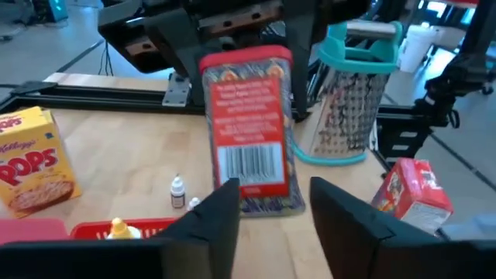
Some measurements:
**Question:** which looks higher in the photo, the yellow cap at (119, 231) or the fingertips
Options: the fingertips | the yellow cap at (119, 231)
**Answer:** the fingertips

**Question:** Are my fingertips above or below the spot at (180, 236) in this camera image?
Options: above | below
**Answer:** above

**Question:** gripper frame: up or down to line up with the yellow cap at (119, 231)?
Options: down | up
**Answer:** down

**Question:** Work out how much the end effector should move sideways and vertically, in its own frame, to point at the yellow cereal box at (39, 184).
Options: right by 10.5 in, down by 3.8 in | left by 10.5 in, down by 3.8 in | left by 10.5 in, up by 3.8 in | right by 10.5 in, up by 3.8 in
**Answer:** left by 10.5 in, down by 3.8 in

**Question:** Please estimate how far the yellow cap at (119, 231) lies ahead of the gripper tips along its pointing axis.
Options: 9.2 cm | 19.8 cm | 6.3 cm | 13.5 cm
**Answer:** 6.3 cm

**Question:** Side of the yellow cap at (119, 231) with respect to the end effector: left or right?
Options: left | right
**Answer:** left

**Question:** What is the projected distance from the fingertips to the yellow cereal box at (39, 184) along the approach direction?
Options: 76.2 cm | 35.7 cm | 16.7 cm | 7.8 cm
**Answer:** 16.7 cm

